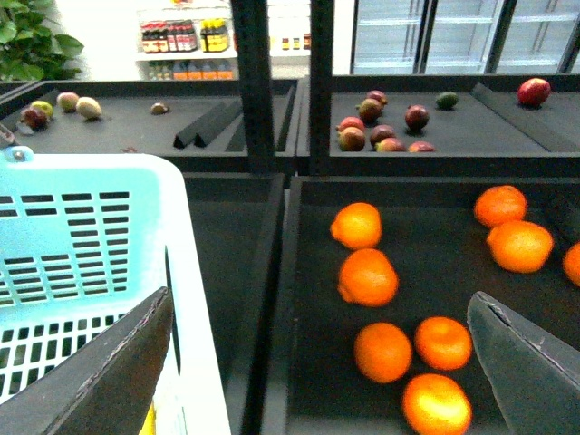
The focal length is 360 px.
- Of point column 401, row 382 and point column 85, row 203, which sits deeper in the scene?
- point column 401, row 382
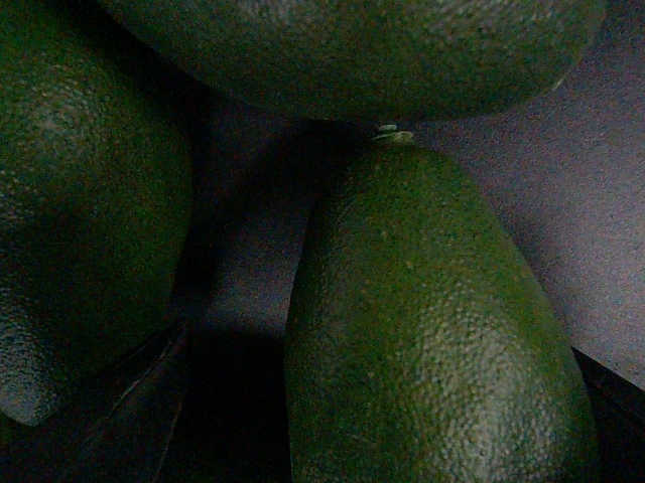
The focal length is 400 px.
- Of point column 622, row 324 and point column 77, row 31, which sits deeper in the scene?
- point column 622, row 324
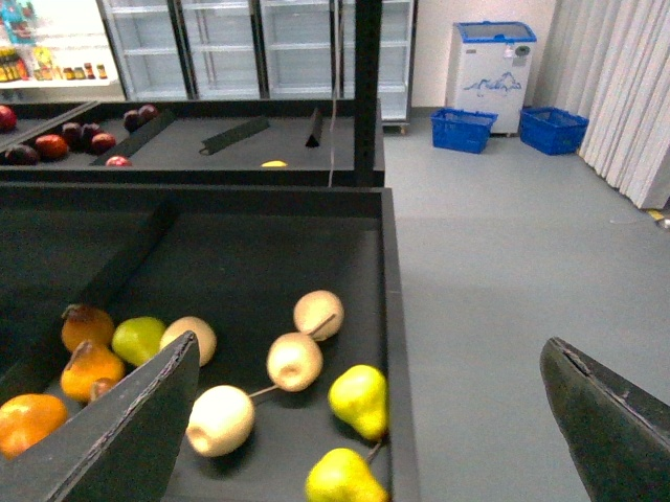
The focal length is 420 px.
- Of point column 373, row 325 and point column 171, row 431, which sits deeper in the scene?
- point column 373, row 325
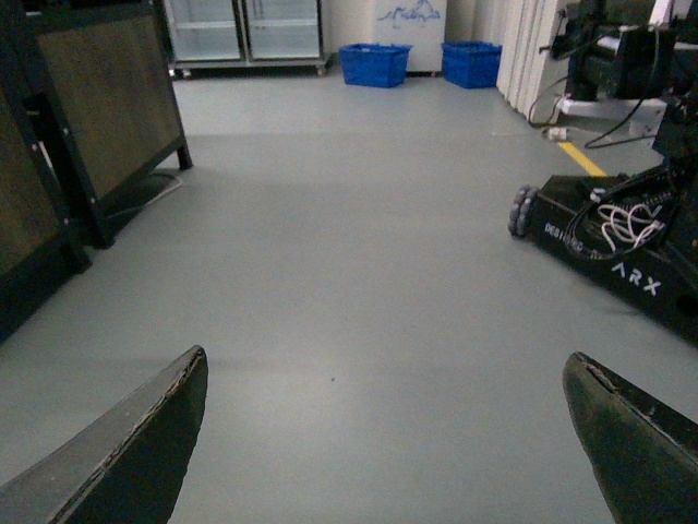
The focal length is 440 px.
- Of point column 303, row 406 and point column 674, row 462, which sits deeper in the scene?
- point column 303, row 406
